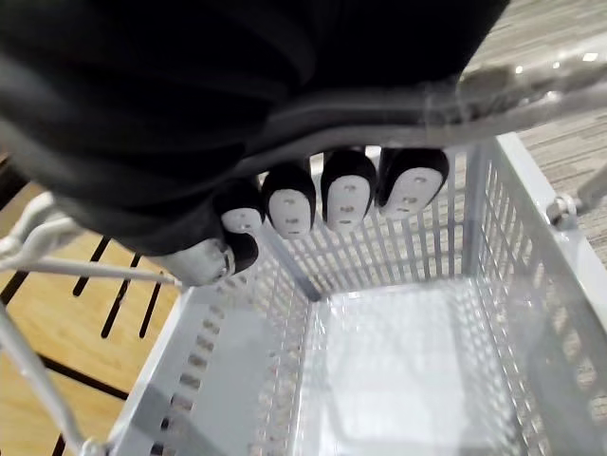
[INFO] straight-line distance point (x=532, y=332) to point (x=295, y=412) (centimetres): 25.8
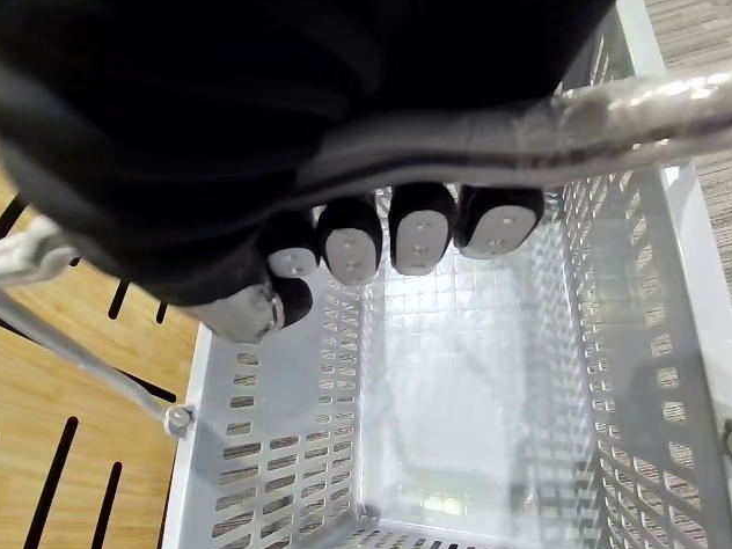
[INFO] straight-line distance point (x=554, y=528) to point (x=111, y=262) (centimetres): 39.1
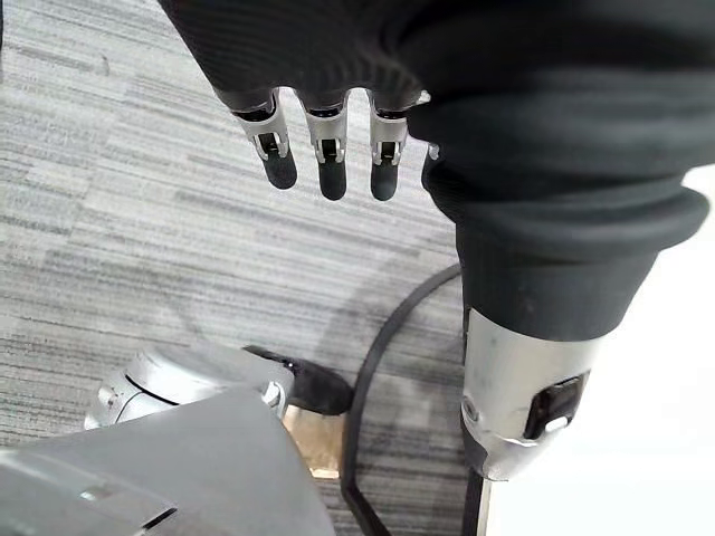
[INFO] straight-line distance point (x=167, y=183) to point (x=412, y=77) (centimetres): 58.1
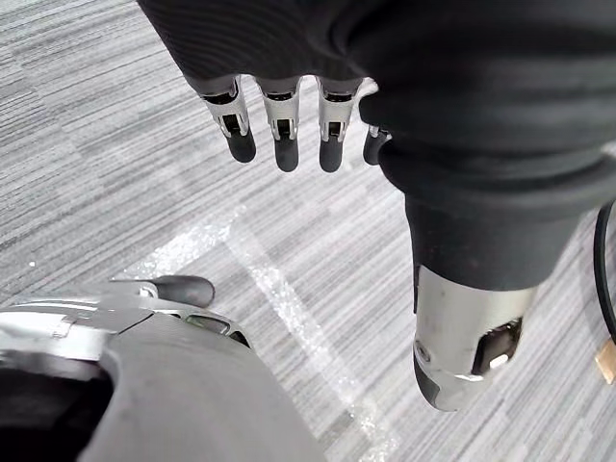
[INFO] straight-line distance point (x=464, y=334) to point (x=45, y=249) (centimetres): 68.0
